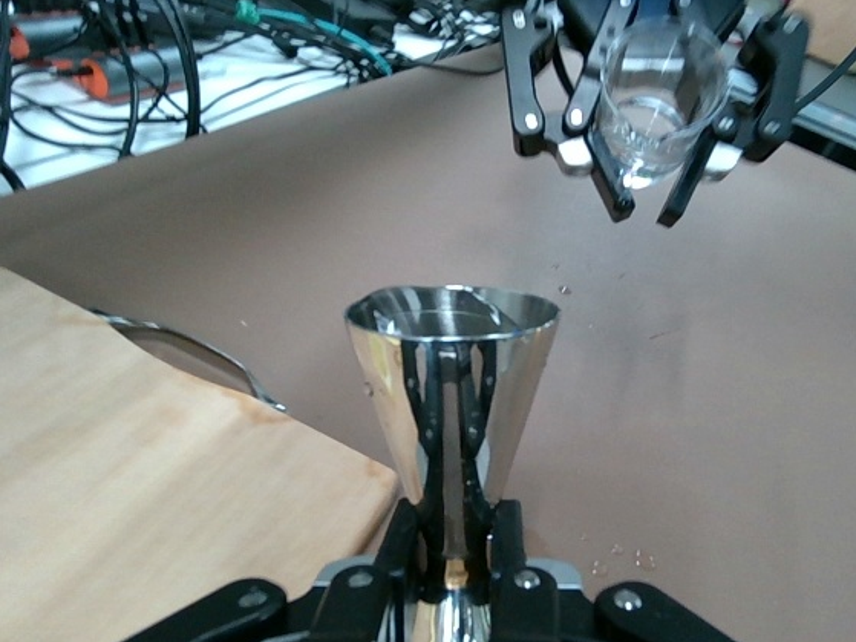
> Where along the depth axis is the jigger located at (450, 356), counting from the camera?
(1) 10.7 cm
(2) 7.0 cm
1
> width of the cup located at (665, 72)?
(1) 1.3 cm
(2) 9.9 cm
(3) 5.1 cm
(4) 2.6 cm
3
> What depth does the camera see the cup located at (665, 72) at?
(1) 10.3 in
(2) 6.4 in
1
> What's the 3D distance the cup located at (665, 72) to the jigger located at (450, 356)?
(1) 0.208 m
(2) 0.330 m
1
